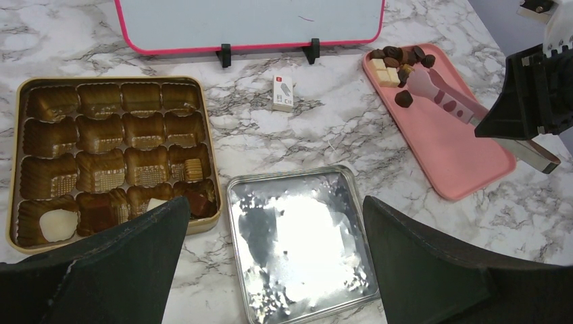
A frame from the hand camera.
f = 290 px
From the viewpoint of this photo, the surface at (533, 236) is 50.4 centimetres away.
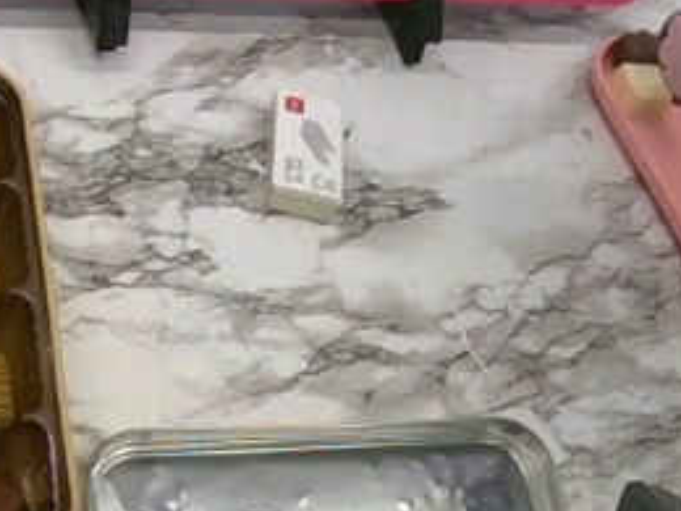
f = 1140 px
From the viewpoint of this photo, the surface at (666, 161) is 58.5 centimetres away.
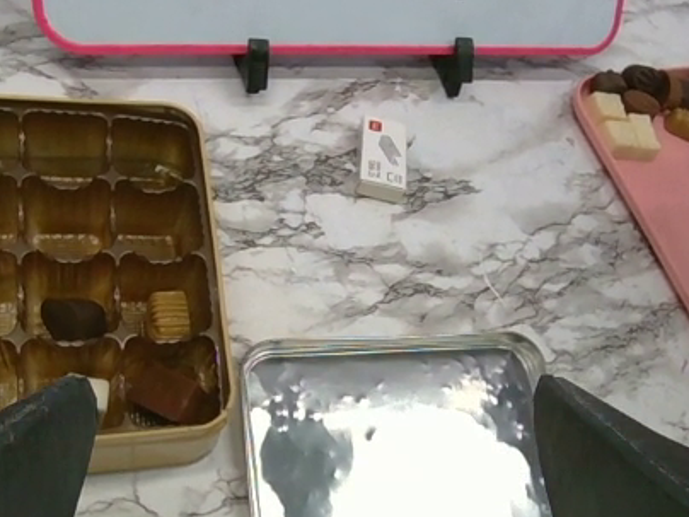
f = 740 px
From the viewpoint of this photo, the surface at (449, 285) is 46.5 centimetres away.
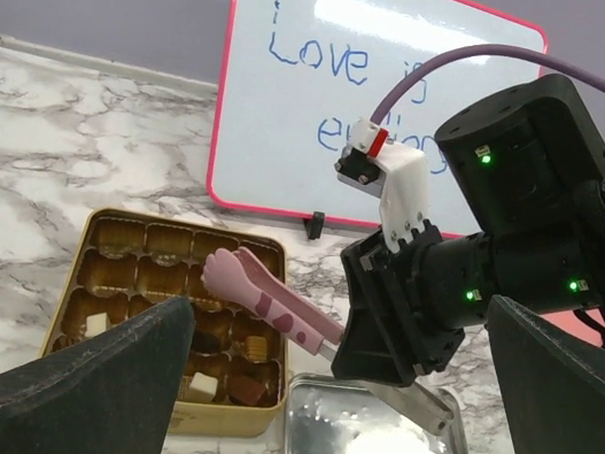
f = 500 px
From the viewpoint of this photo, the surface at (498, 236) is 25.7 centimetres away.
